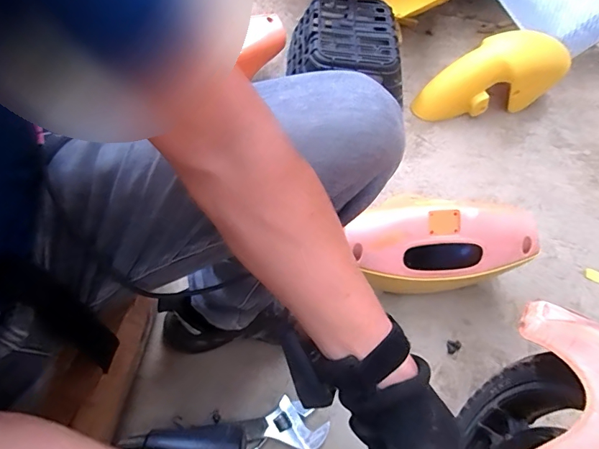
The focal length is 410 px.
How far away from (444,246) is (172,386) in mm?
465

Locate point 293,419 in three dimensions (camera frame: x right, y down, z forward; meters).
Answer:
(-0.011, 0.282, 0.614)

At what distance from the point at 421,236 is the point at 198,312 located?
344 millimetres

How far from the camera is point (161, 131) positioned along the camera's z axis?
0.257 m

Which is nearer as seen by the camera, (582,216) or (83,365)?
(83,365)

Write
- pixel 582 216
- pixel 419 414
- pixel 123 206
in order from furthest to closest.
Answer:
pixel 582 216 > pixel 123 206 > pixel 419 414

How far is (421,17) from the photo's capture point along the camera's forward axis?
1188 mm

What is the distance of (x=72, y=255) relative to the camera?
13.69 inches

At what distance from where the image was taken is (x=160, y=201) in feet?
1.134

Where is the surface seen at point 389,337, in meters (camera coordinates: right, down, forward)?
(0.066, 0.085, 0.324)

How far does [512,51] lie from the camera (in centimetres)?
89.9

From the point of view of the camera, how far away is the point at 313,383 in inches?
14.28

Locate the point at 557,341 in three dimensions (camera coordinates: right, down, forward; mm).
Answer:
(240, 109, 418)

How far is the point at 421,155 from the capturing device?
36.06 inches

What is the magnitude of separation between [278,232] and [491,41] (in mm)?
887

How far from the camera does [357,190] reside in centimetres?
35.1

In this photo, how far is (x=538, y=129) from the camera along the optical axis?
973mm

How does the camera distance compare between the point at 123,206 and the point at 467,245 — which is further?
the point at 467,245

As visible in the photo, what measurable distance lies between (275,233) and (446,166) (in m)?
0.719

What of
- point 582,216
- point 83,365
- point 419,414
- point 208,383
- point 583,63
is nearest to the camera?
point 419,414

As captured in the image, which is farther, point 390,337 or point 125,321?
point 125,321

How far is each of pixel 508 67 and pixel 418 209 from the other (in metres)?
0.471

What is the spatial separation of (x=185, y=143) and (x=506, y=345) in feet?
2.141
